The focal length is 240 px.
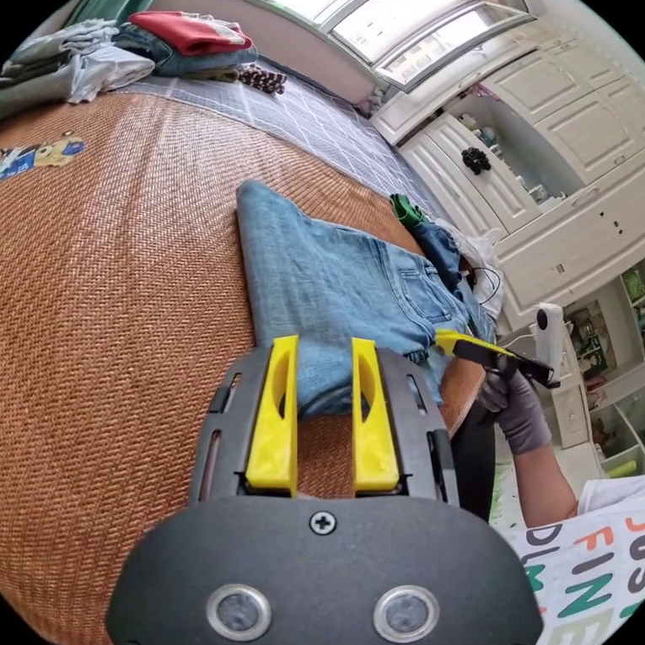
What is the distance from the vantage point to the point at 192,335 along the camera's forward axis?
21.1 cm

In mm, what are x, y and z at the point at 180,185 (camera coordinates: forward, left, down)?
(287, 214, -210)

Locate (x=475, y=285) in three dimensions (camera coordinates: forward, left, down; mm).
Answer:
(1355, -1003, -257)

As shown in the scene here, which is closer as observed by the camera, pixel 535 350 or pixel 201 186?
pixel 201 186

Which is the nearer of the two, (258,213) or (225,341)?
(225,341)

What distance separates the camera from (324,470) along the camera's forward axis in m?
0.24

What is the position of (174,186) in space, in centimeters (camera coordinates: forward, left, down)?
(27.7, 21.7, -20.2)

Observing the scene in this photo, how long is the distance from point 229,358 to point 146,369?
3.21 inches

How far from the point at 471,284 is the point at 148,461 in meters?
1.69

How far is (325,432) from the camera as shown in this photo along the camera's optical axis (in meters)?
0.26

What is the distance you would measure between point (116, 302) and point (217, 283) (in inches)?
4.44

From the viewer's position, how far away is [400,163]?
188.9 centimetres

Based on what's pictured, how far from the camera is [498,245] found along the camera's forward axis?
1495 millimetres

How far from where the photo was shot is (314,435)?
9.68 inches

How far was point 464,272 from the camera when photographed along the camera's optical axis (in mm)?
1264

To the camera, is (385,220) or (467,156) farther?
(467,156)

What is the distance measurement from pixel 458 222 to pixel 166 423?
221.3 centimetres

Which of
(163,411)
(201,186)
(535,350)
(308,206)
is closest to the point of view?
(163,411)

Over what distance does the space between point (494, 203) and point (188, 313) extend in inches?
86.02

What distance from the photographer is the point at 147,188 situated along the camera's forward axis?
9.53 inches

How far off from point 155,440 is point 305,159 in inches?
31.02

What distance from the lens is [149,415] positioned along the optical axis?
0.502 ft

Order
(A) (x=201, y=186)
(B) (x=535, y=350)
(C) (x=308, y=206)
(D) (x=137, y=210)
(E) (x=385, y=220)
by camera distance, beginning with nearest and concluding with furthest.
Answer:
(D) (x=137, y=210) < (A) (x=201, y=186) < (C) (x=308, y=206) < (E) (x=385, y=220) < (B) (x=535, y=350)
